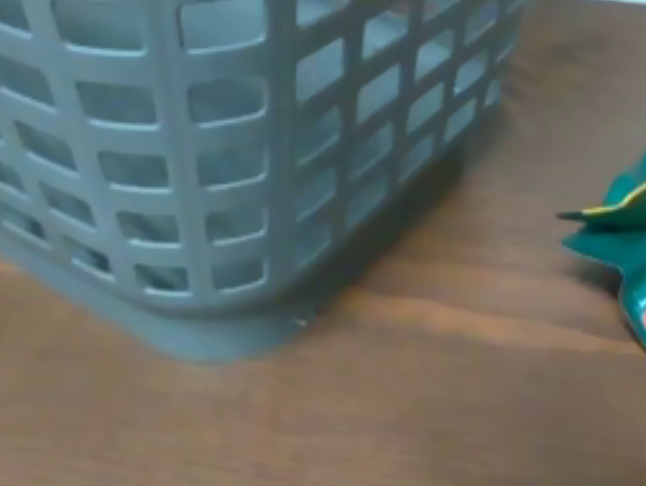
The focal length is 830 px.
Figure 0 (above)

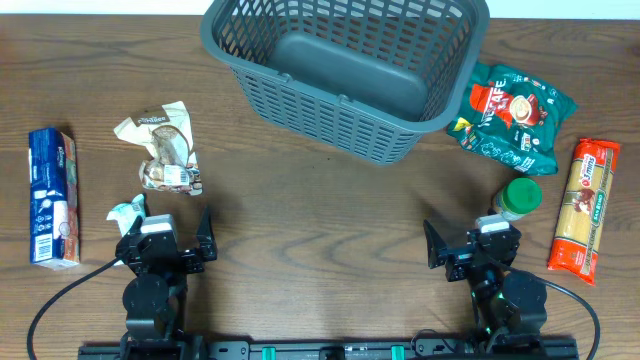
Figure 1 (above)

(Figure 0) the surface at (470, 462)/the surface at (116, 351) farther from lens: The surface at (116, 351).
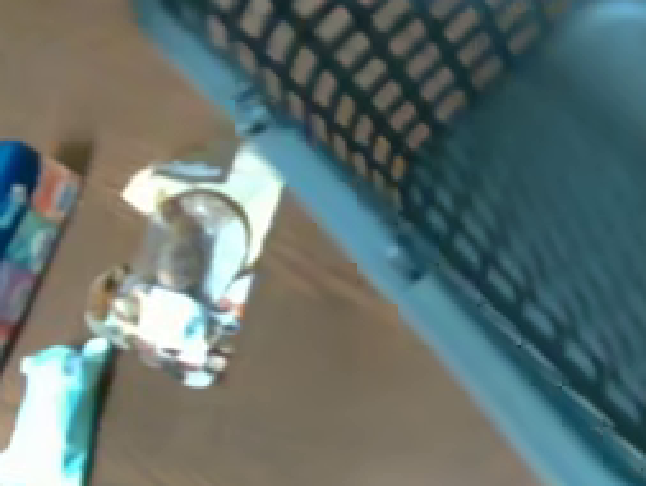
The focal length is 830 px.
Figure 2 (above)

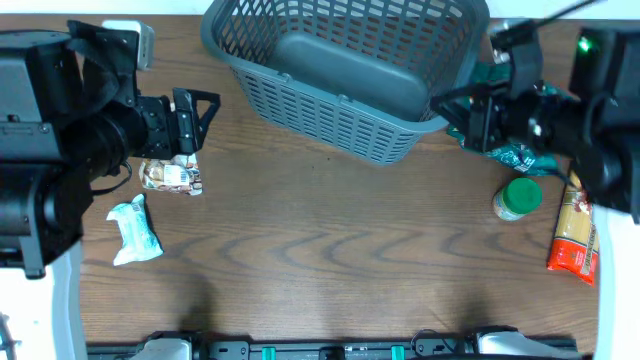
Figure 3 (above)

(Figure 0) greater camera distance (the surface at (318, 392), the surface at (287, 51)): The surface at (318, 392).
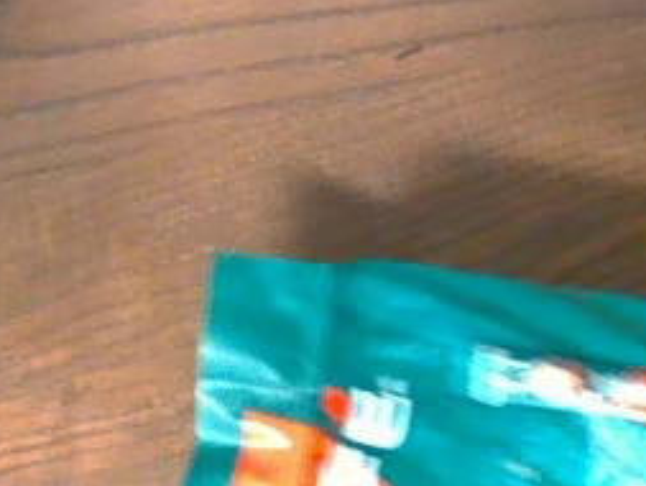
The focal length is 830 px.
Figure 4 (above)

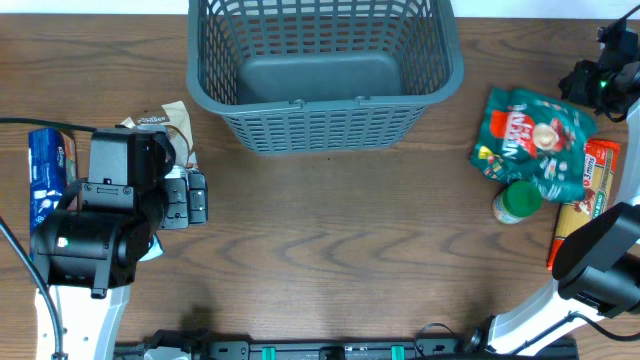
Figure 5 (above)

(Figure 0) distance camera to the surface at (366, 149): 30 cm.
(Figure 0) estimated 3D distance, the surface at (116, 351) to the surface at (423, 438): 12 cm.
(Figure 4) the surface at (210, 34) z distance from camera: 34 cm.
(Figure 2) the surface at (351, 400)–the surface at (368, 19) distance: 25 cm.
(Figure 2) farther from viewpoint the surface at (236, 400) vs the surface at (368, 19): The surface at (236, 400).
